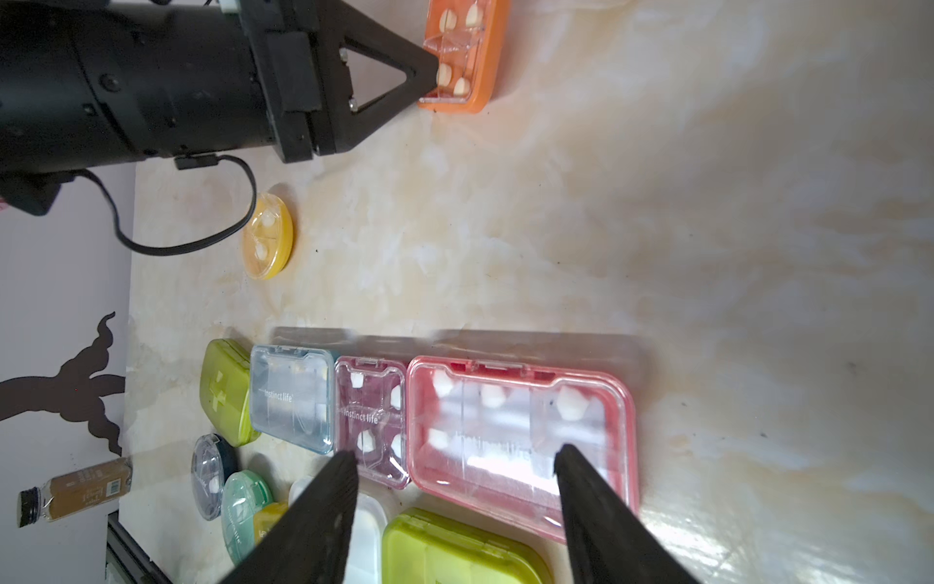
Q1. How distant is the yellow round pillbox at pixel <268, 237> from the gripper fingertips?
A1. roughly 289mm

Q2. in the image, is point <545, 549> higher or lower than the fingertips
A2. lower

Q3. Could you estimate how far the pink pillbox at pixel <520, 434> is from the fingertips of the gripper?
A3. roughly 72mm

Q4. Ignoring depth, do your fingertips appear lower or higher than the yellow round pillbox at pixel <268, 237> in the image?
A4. lower

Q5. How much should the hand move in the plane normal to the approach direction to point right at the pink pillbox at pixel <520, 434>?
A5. right 29mm, then down 43mm

